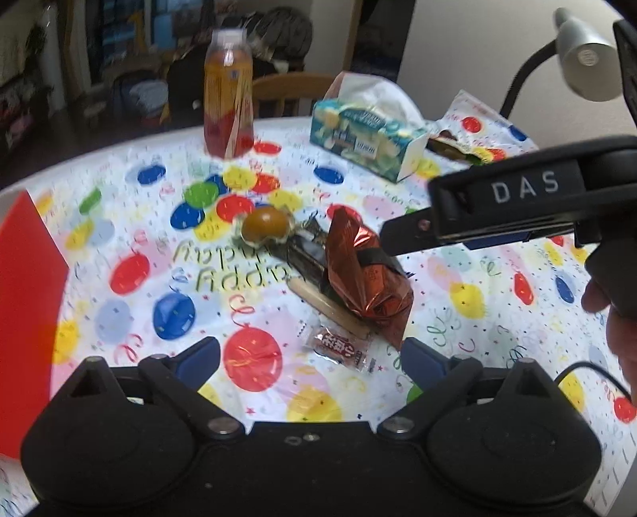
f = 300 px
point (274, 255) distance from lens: 11 inches
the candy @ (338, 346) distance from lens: 9 inches
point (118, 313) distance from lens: 8 inches
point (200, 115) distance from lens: 58 inches
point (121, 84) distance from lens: 87 inches
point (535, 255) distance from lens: 13 inches
